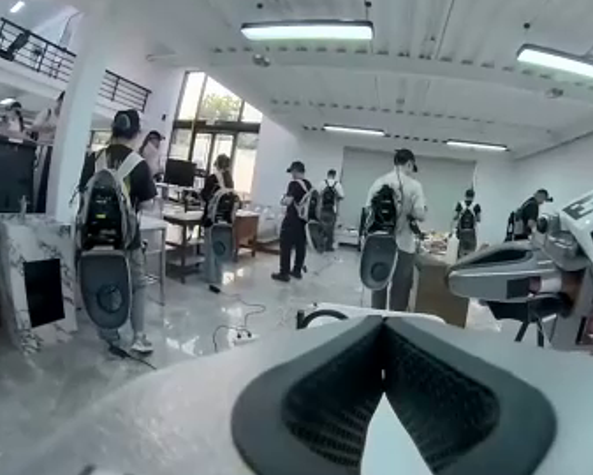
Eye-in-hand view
Operator: What's the camera depth reading for the point at 254,136? (Unit: cm)
Robot: 488 cm
Operator: Compute the depth of the point at 458,13 in camera coordinates. (Unit: cm)
Robot: 143 cm
Operator: Can you tell me which is farther away, the point at 256,338 or the point at 321,162?
Robot: The point at 321,162
Operator: Tell me if the point at 166,352 is nearer to the camera than 300 cm.
Robot: Yes
Operator: So is the point at 574,157 further from the camera than 150 cm, would you say?
Robot: Yes
